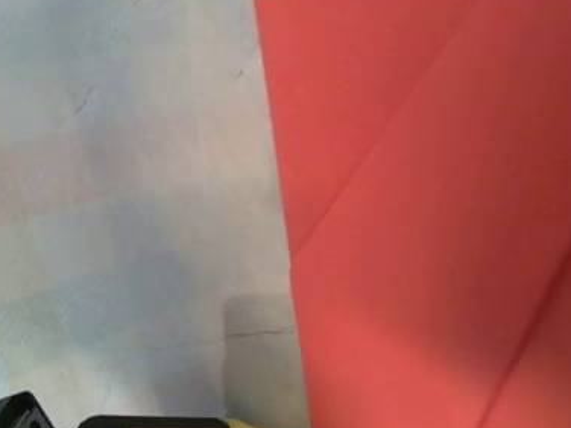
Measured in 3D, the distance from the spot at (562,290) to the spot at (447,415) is 3.8 cm.
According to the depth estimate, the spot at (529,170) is 8.8 cm from the camera.
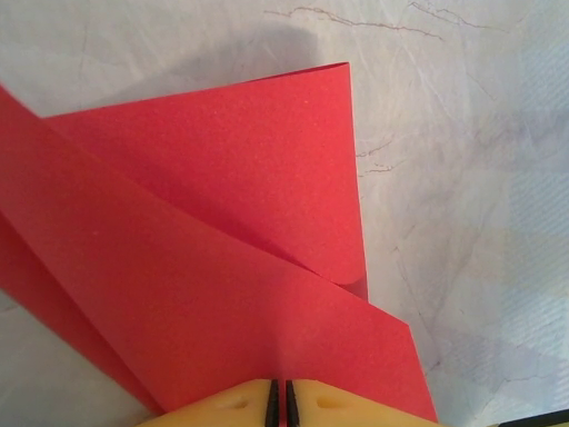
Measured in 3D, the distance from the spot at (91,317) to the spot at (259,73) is 5.4 cm.
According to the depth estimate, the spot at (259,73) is 8.6 cm from the camera.
